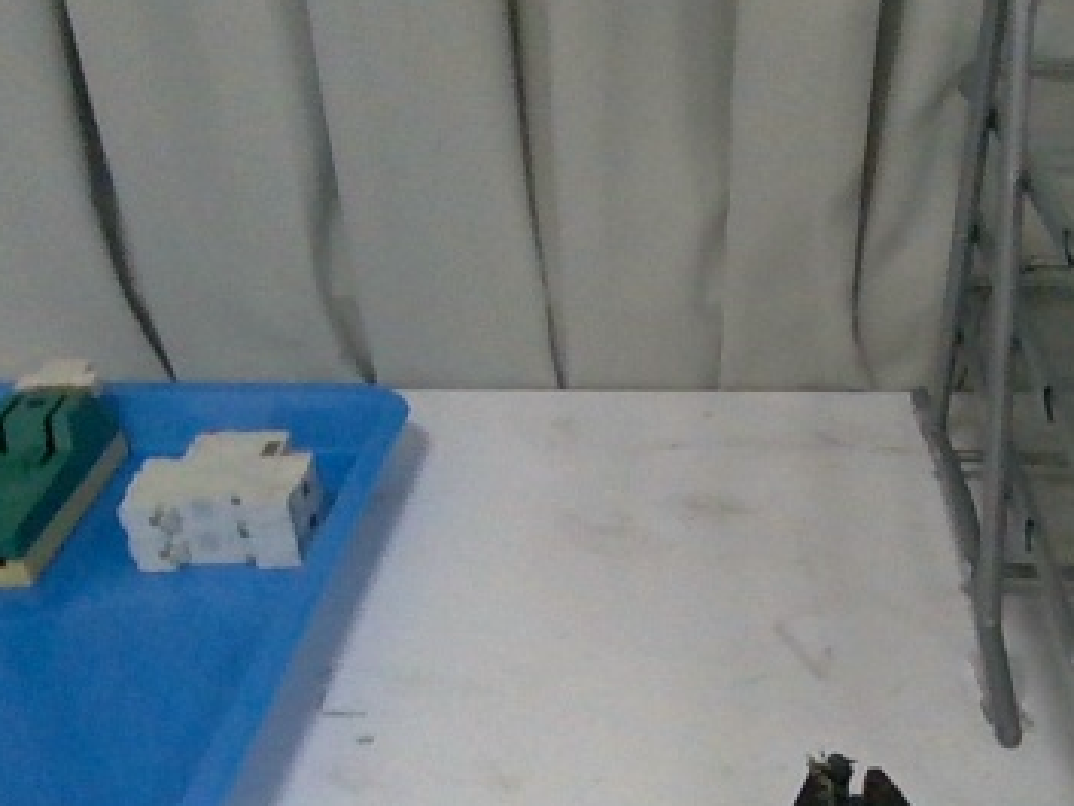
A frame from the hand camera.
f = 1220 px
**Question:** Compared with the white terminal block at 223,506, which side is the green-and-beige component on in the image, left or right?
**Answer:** left

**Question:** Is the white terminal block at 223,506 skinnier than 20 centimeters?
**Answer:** yep

